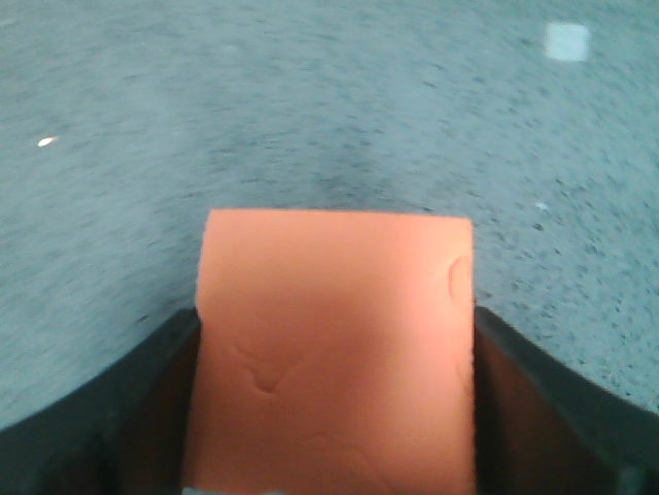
**which of the point at (288, 71) and the point at (594, 393) does the camera see from farther away**
the point at (288, 71)

**which of the point at (437, 144) and the point at (360, 259) does the camera see from farther away**
the point at (437, 144)

**So is the point at (423, 78) further from the camera than 90 millimeters, would you say?**
yes

**How far does the point at (115, 251) lie from the point of view of this shot?**
About 212 millimeters.

